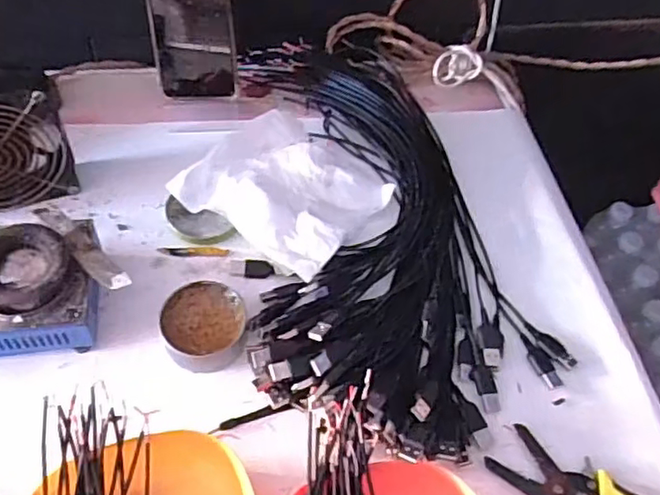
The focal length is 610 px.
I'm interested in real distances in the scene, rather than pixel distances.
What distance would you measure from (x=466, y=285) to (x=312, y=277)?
128 mm

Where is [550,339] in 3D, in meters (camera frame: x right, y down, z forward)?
(0.173, 0.072, 0.487)

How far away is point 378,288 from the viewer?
49.2cm

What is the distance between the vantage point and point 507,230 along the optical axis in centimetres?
55.7

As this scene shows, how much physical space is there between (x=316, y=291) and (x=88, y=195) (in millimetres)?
226

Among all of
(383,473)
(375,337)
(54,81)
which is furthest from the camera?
(54,81)

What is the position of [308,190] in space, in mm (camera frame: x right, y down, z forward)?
(-19, -51, 547)

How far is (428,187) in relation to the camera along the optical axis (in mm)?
536

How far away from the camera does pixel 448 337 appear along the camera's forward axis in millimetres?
477

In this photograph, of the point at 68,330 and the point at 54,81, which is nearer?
the point at 68,330

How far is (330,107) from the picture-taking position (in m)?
0.609

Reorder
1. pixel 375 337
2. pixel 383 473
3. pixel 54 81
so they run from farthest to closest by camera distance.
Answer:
pixel 54 81, pixel 375 337, pixel 383 473

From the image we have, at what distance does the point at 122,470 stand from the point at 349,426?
0.147 metres

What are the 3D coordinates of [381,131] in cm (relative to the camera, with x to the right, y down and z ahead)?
(4.8, -10.9, 57.8)

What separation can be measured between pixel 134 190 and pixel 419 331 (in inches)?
11.11

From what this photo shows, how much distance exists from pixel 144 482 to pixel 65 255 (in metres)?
0.169

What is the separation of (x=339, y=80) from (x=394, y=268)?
0.217m

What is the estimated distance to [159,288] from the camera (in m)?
0.489

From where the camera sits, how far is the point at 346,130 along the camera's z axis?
1.959ft

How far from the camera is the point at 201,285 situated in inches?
18.44

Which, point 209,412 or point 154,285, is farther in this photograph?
point 154,285

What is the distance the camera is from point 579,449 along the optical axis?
0.438 meters

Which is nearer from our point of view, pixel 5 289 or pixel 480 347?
pixel 5 289
